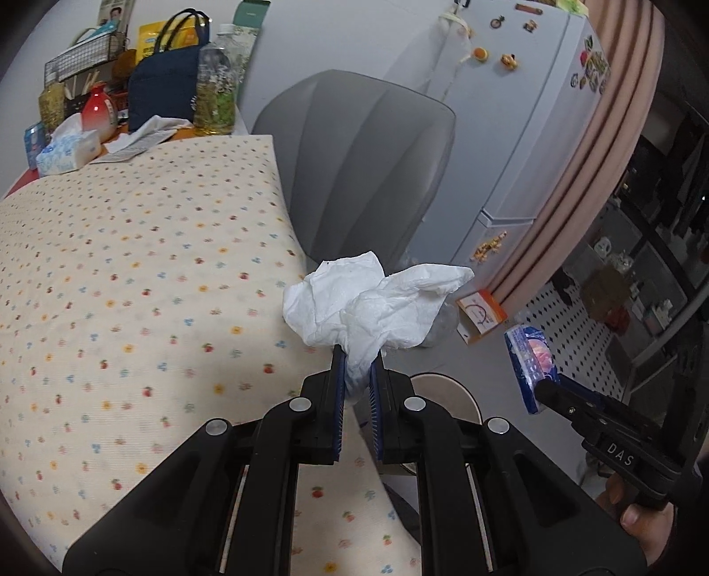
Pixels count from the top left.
Which one is closer up, the cream flower-dotted tablecloth at (133, 275) or the spot at pixel (430, 160)? the cream flower-dotted tablecloth at (133, 275)
Which is the more faraway one, the spot at pixel (577, 230) or the spot at pixel (303, 77)? the spot at pixel (577, 230)
Does the camera see the spot at pixel (458, 190) from a shorter distance than the spot at pixel (194, 166)? True or false? false
From the camera, how far is the spot at pixel (369, 477)? about 14.2 centimeters
